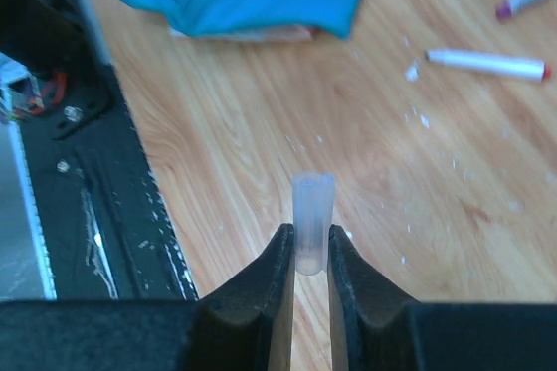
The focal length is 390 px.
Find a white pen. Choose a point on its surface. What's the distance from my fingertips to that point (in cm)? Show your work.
Where the fingertips would meet: at (298, 232), depth: about 14.9 cm
White pen: at (527, 69), depth: about 26.2 cm
Forward = object depth - fingertip depth = 26.2 - 14.9 = 11.3 cm
Right of the fingertips: about 15.1 cm
Down from the fingertips: about -9.7 cm
Total distance = sqrt(forward^2 + right^2 + down^2) = sqrt(11.3^2 + 15.1^2 + (-9.7)^2) = 21.2 cm
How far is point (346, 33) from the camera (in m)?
0.31
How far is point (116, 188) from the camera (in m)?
0.34
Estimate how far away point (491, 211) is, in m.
0.25
